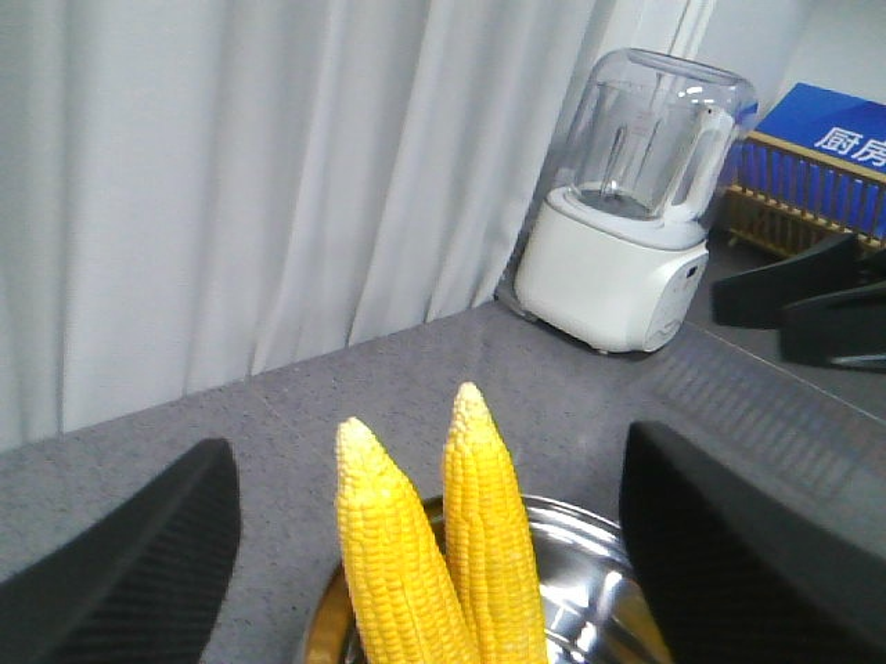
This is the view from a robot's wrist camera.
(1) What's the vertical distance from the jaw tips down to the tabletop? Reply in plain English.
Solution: To bring its tips level with the tabletop, the hand must descend 33.0 cm.
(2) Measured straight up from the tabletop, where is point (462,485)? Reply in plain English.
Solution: Point (462,485) is 16.9 cm above the tabletop.
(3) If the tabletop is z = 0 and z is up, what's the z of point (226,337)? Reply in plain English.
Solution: Point (226,337) is 4.7 cm above the tabletop.
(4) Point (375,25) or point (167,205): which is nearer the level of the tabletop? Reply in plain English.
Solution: Of point (375,25) and point (167,205), point (167,205) is lower.
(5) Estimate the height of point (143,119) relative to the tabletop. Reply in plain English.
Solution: Point (143,119) is 26.3 cm above the tabletop.
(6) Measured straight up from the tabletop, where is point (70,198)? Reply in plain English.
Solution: Point (70,198) is 20.2 cm above the tabletop.
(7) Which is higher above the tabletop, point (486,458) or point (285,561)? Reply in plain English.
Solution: The one that's higher is point (486,458).
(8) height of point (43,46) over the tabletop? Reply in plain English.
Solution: Point (43,46) is 30.5 cm above the tabletop.
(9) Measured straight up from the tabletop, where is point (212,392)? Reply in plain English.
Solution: Point (212,392) is 0.0 cm above the tabletop.
